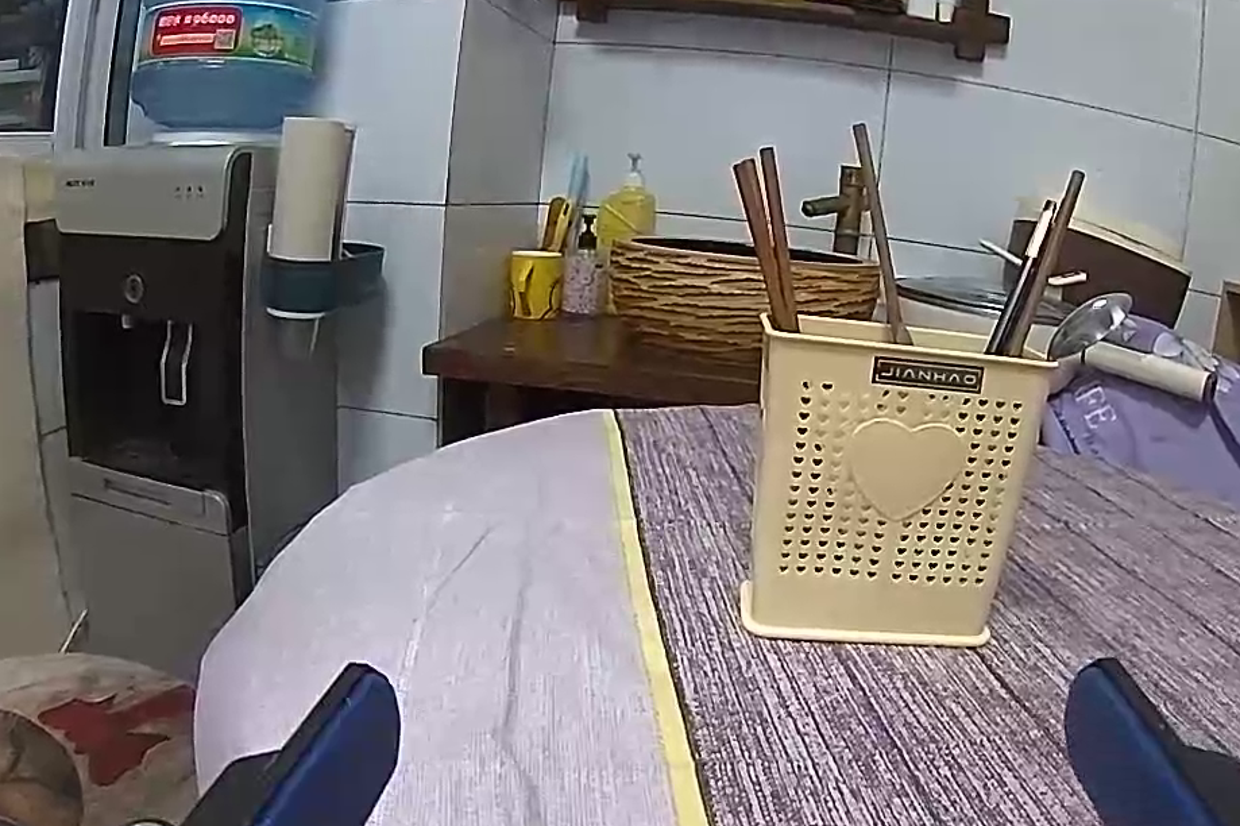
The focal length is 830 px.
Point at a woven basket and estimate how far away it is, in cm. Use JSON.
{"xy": [679, 293], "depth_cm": 103.2}
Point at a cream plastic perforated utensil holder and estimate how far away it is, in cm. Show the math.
Position in the image: (897, 451)
Edges: (758, 473), (1019, 496)
Size in pixels = sqrt((1019 - 758)^2 + (496 - 473)^2) = 262 px
Physical size: about 13.0 cm
Distance from the camera = focal length * physical size / size in pixels = 830 * 13.0 / 262 = 41.2 cm
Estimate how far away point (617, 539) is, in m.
0.506
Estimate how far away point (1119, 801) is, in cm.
9.0
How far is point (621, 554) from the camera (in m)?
0.488
